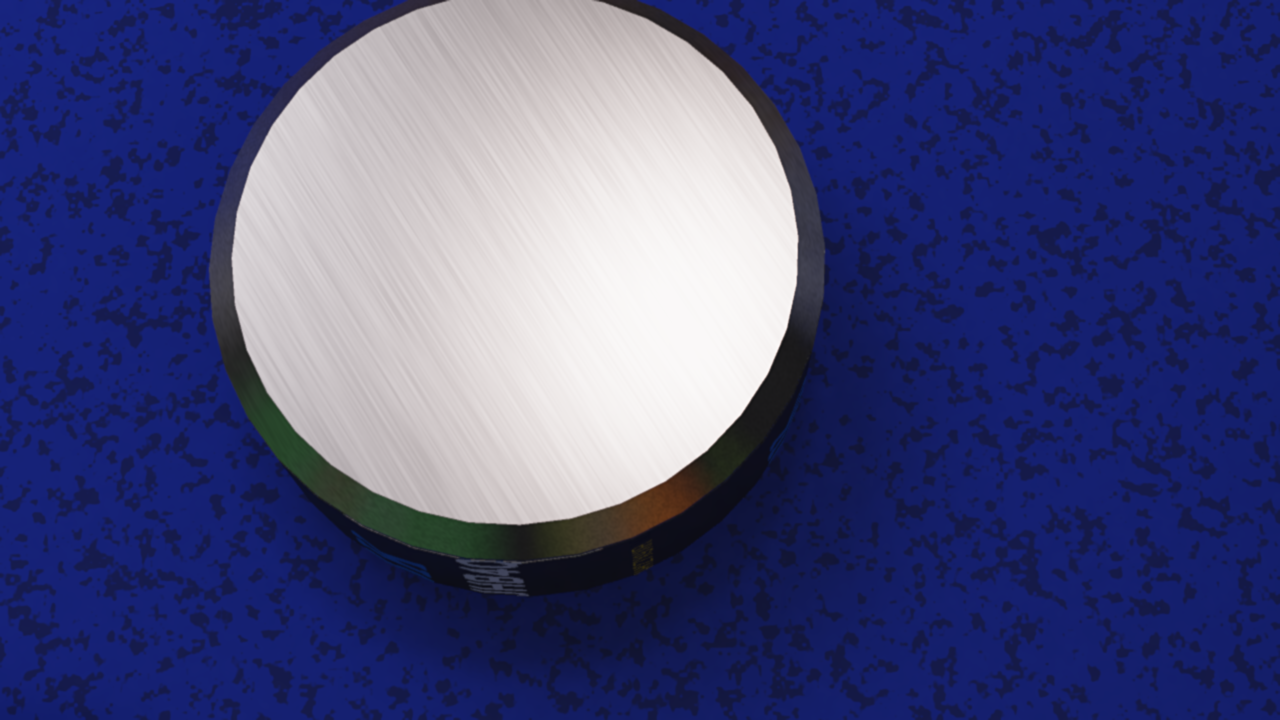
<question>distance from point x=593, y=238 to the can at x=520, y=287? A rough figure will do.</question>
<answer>12 millimeters</answer>
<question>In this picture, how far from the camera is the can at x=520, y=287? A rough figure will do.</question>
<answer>273 millimeters</answer>
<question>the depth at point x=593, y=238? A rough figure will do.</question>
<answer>275 millimeters</answer>
